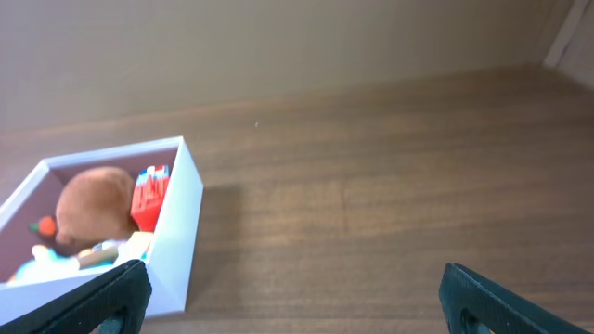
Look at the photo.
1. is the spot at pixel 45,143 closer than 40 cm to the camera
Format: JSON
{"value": false}
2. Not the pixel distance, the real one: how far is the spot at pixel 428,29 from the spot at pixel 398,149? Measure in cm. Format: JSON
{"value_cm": 29.0}
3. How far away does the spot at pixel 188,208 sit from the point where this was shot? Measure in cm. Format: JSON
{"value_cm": 37.4}
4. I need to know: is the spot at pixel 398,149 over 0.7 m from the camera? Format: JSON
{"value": false}
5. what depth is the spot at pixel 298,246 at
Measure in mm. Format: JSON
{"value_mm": 356}
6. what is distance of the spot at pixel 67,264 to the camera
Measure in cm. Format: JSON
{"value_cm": 31.0}
